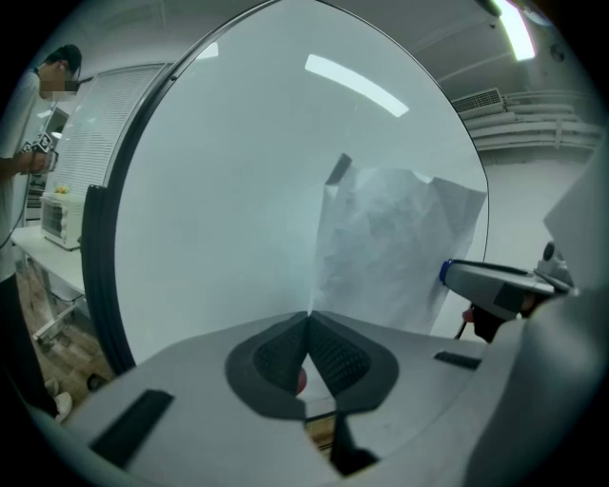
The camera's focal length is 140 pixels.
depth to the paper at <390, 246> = 13 cm
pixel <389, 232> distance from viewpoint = 13 cm
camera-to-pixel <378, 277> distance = 13 cm
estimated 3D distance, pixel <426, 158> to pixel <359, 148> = 14 cm
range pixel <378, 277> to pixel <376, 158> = 12 cm
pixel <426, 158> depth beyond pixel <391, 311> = 3 cm
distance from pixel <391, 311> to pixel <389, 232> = 8 cm
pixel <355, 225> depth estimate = 12 cm
